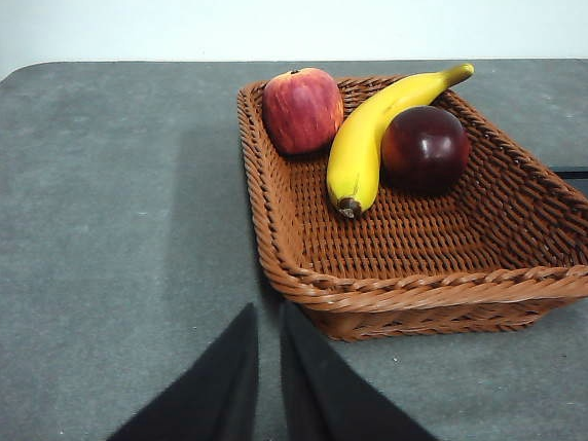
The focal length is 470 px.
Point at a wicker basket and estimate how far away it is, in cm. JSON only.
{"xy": [486, 255], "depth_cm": 31.5}
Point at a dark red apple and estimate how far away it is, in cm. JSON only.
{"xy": [301, 100], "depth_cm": 38.3}
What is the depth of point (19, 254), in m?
0.32
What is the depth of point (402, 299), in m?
0.21
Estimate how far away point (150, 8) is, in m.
0.66
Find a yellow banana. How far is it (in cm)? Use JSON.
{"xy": [355, 157], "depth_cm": 34.6}
